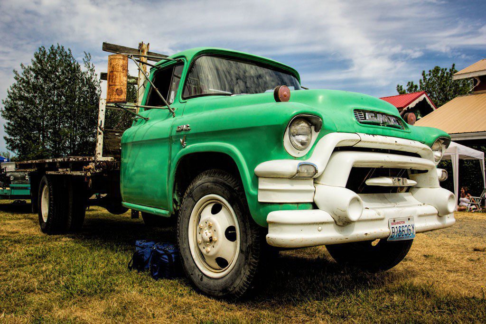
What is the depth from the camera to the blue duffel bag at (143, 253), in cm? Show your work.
Opposite edges: (146, 239), (137, 271)
Actual size parallel to the image plane ~ 32.6 cm
Size in pixels = sqrt((146 - 137)**2 + (271 - 239)**2) = 33 px
Focal length ~ 370 px
Depth = focal length * actual size / size in pixels = 370 * 32.6 / 33 = 365.5 cm
